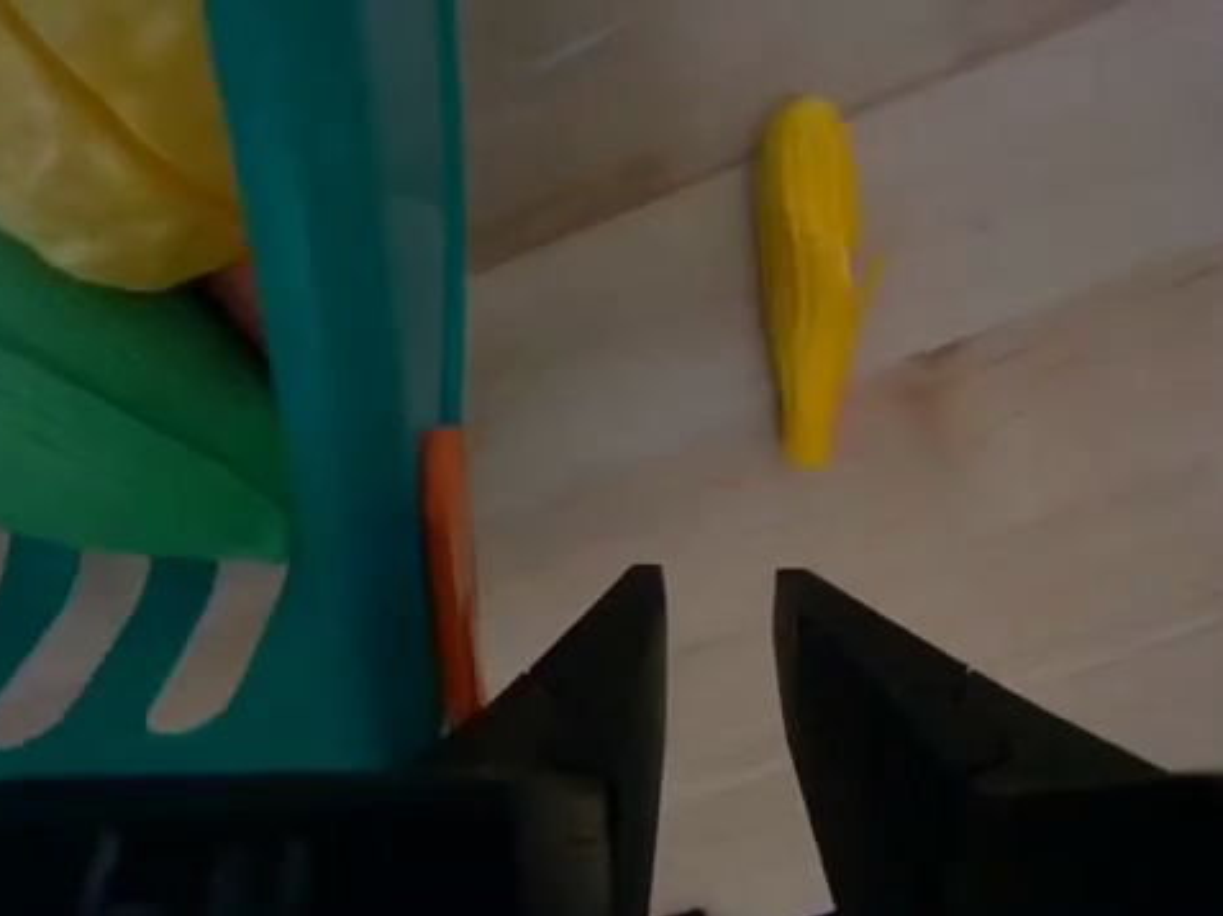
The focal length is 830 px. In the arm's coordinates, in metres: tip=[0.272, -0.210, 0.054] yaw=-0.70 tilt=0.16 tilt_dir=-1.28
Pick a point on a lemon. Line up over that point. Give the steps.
Lemon: at (75, 129)
Where the gripper would land: (652, 431)
Error right in the picture ≈ -0.080 m
Error up in the picture ≈ 0.059 m
Picture right, in the arm's axes = (cos(yaw), sin(yaw)) = (cos(-0.70), sin(-0.70)) = (0.765, -0.644)
Picture up, in the arm's axes = (-sin(yaw), cos(yaw)) = (0.644, 0.765)
Move = error right × picture right + error up × picture up = -0.080 × (0.765, -0.644) + 0.059 × (0.644, 0.765) = (-0.023, 0.097) m
New position = tip + move = (0.272, -0.210) + (-0.023, 0.097) = (0.249, -0.113) m
Length of the move = √((-0.023)² + 0.097²) = 0.100 m
Lined up before the move (within 0.02 m)? 0.100 ≥ 0.02, so no
